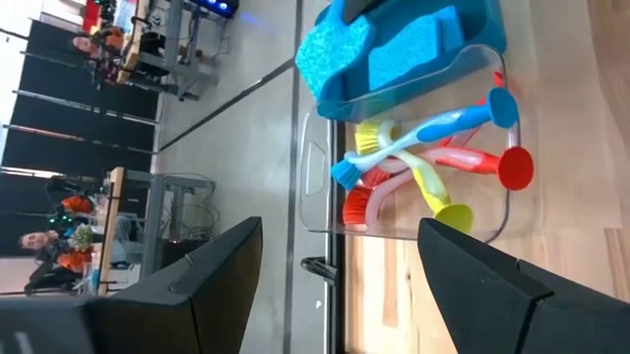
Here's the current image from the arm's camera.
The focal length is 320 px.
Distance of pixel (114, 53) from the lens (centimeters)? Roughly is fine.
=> Approx. 310 cm.
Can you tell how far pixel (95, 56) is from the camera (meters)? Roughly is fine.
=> Approx. 3.25 m.
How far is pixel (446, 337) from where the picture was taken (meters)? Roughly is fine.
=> Approx. 0.35 m.
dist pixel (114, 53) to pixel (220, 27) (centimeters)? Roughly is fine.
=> Approx. 109 cm.
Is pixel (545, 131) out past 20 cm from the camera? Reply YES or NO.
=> YES.
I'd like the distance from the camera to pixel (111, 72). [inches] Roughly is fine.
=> Approx. 130 in.
